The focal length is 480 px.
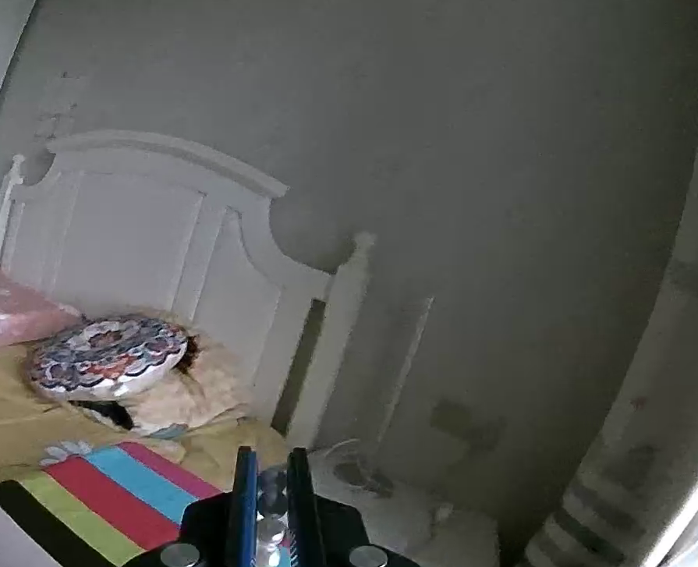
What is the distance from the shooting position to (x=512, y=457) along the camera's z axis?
106.5 centimetres

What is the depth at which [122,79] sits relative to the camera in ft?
4.860

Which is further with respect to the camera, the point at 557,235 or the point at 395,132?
the point at 395,132

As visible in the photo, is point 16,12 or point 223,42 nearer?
point 223,42

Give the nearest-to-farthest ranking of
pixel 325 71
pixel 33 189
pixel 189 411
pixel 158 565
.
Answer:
pixel 158 565 < pixel 189 411 < pixel 325 71 < pixel 33 189

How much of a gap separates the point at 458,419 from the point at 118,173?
1263 millimetres

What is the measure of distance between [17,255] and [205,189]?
0.926 meters

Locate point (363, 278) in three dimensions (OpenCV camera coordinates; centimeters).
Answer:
(3.4, -1.4, 117.4)

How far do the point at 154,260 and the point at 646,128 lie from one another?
4.673 feet

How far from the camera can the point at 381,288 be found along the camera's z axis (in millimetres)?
1178

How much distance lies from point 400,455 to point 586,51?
1162 mm

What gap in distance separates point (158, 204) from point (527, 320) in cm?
107.9

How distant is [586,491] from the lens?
30.48 inches

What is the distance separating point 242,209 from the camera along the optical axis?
50.70 inches

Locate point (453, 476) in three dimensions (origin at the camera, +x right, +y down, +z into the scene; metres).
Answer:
(0.271, 0.464, 1.101)

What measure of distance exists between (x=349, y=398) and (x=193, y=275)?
0.557 meters

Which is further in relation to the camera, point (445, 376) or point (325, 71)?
point (325, 71)

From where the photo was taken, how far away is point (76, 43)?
5.202ft

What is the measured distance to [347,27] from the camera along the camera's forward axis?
4.101 feet

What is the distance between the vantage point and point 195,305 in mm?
1306

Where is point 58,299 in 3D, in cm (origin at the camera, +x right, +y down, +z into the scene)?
(-101.6, 3.5, 147.6)

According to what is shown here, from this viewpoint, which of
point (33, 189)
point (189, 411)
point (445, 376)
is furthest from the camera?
point (33, 189)

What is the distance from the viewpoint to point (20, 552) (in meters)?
0.308
